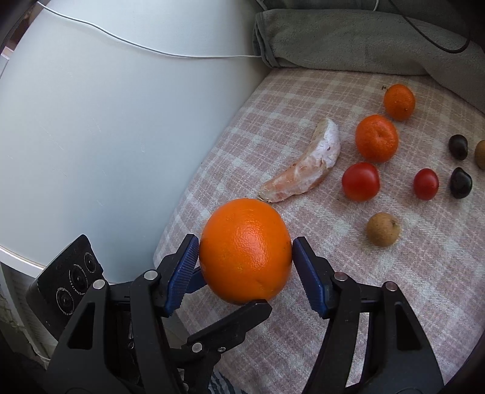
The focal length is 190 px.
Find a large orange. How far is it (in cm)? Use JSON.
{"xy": [245, 249], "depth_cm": 9.8}
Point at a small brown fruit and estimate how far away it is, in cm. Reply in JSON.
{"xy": [382, 229], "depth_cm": 9.9}
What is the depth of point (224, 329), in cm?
8.3
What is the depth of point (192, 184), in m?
0.284
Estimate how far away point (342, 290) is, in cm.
6.3
